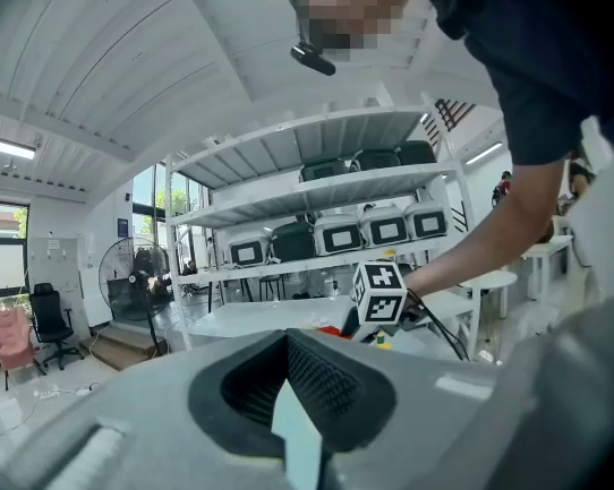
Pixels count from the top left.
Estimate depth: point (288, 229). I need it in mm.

1097 mm

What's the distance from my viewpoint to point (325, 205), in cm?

145 cm

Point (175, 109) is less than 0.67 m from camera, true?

no

